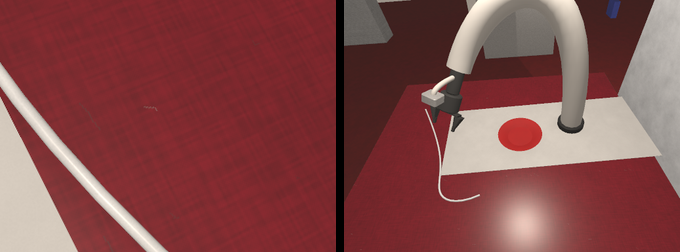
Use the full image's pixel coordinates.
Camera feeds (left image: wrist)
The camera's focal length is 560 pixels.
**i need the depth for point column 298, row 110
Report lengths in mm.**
228 millimetres

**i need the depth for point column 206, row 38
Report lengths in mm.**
228 millimetres

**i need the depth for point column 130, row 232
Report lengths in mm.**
192 millimetres

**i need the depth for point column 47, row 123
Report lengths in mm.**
201 millimetres

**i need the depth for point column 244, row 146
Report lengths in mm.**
217 millimetres

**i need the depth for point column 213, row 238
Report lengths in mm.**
203 millimetres

